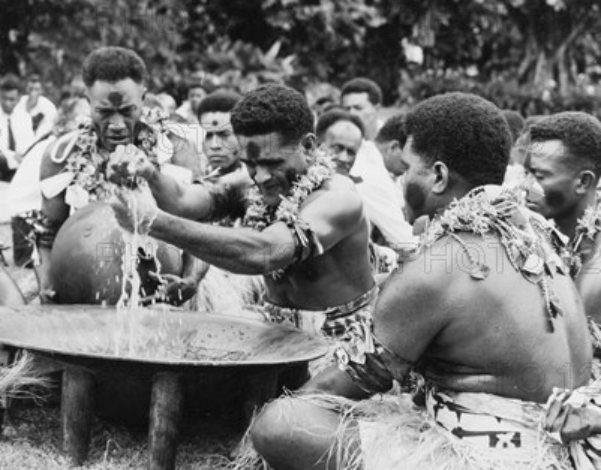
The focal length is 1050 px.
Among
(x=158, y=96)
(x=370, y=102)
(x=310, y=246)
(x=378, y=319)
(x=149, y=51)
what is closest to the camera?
(x=378, y=319)

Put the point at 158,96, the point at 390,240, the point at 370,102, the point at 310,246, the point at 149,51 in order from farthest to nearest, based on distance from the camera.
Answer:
1. the point at 149,51
2. the point at 158,96
3. the point at 370,102
4. the point at 390,240
5. the point at 310,246

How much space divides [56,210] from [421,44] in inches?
427

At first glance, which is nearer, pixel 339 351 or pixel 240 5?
pixel 339 351

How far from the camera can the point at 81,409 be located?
12.9ft

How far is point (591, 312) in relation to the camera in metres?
4.01

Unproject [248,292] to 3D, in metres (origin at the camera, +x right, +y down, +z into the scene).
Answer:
(-0.30, 0.33, 5.97)

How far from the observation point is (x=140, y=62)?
5522 mm

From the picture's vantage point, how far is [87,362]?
3.72m

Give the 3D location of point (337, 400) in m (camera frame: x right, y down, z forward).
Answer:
(0.13, 0.57, 3.63)

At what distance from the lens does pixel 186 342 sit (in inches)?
175

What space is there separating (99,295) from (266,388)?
116 cm

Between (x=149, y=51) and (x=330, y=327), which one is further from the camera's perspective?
(x=149, y=51)

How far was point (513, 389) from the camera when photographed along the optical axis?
3.38 meters

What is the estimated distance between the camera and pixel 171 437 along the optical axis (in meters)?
3.91

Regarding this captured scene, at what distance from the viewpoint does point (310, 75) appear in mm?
15112

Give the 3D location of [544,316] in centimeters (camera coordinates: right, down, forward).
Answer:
(77, 26, 336)

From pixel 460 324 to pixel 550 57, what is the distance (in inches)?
506

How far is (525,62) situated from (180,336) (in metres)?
12.0

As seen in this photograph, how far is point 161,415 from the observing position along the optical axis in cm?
385

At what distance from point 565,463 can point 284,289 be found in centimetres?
152

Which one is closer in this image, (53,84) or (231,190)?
(231,190)

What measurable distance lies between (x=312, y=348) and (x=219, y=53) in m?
11.0
